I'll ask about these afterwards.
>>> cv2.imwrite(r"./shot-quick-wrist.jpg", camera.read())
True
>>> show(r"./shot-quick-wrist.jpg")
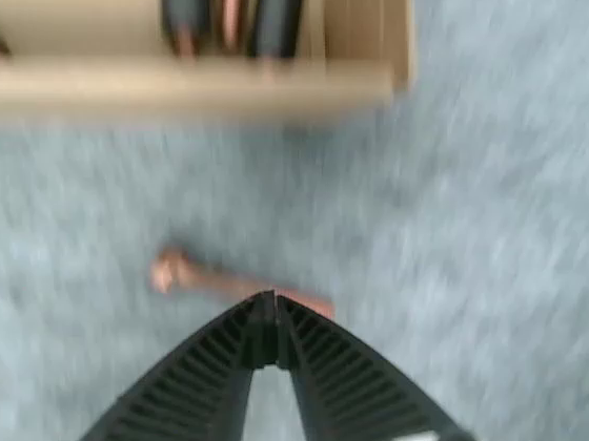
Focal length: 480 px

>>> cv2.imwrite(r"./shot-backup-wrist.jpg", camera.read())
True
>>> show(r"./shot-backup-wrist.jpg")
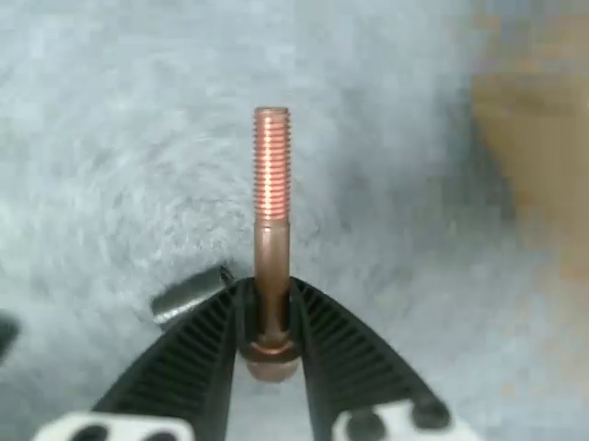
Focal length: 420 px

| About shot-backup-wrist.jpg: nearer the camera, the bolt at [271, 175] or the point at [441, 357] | the bolt at [271, 175] |
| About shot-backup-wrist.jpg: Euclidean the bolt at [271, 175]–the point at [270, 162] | 4 mm |
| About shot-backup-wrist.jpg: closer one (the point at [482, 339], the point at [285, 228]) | the point at [285, 228] |
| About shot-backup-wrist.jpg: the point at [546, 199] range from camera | 153 mm |
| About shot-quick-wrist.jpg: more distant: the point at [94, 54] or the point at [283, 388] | the point at [283, 388] |
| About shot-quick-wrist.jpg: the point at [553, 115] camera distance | 159 mm |
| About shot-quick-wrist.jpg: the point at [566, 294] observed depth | 179 mm |
